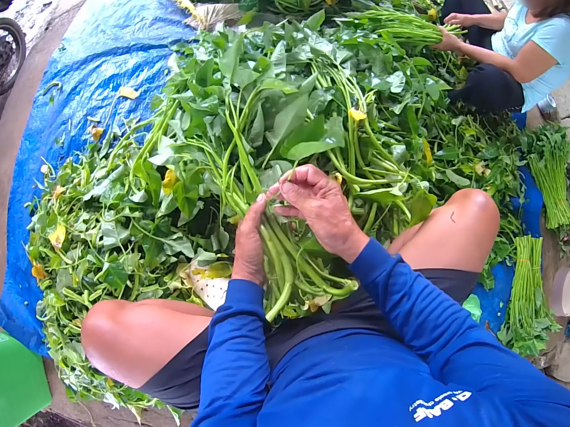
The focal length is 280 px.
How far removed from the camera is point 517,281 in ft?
2.609

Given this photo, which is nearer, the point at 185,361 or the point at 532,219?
the point at 185,361

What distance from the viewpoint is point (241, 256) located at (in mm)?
456

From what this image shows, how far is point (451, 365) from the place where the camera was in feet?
0.908

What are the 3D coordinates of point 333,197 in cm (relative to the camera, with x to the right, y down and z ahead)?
(7.0, -2.3, 40.1)

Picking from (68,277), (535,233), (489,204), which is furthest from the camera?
(535,233)

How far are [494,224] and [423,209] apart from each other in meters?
0.148

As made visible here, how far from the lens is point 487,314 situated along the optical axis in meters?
0.790

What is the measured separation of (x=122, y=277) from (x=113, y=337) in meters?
0.289

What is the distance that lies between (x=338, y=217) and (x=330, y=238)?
0.106 ft

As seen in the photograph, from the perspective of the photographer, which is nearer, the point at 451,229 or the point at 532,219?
the point at 451,229

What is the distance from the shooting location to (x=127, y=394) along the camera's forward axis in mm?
615

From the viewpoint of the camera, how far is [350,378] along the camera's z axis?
283mm

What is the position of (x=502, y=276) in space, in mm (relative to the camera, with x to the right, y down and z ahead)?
(820, 223, 806)

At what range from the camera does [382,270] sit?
36.8 cm

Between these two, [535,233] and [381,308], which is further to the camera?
[535,233]

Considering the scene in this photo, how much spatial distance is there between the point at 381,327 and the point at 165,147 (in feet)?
1.936

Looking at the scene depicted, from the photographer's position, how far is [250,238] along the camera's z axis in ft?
1.475

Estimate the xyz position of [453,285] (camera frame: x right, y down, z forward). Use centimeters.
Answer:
(29.8, 12.4, 41.8)

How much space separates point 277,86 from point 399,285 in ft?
1.235

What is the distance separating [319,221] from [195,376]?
29.9cm

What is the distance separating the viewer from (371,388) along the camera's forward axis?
256mm

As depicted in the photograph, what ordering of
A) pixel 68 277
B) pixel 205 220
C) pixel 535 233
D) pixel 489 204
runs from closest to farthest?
1. pixel 489 204
2. pixel 68 277
3. pixel 205 220
4. pixel 535 233
